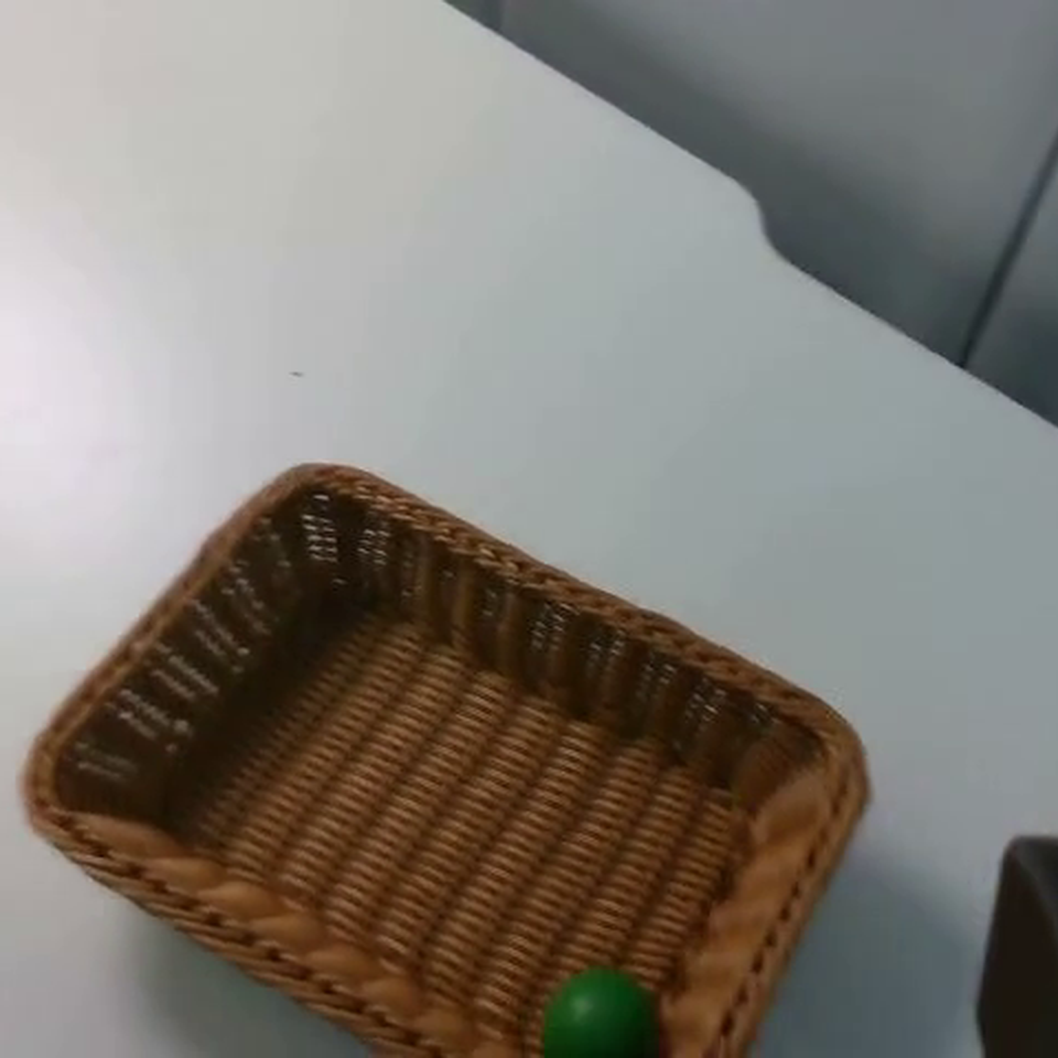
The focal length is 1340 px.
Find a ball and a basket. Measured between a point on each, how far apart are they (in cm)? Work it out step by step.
Ball: pixel (598, 1019), depth ≈ 50.6 cm
Basket: pixel (796, 834), depth ≈ 51.9 cm
Offset in the image plane ≈ 10.2 cm
Depth offset = 51.9 − 50.6 = 1.3 cm
Total distance = √(offset in the image plane² + depth offset²) = √(10.2² + 1.3²) = 10.3 cm
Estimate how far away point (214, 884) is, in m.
0.519
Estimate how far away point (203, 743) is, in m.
0.593
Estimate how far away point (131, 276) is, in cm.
74.2
